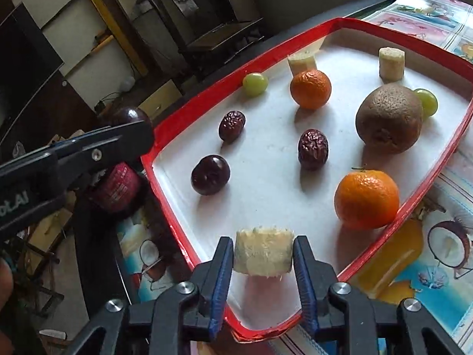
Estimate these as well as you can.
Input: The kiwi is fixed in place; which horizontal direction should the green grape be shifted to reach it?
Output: Right
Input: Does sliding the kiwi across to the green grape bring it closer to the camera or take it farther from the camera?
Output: Farther
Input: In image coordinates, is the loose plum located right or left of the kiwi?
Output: Left
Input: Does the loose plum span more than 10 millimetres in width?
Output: Yes
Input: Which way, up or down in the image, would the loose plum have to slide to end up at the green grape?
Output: Up
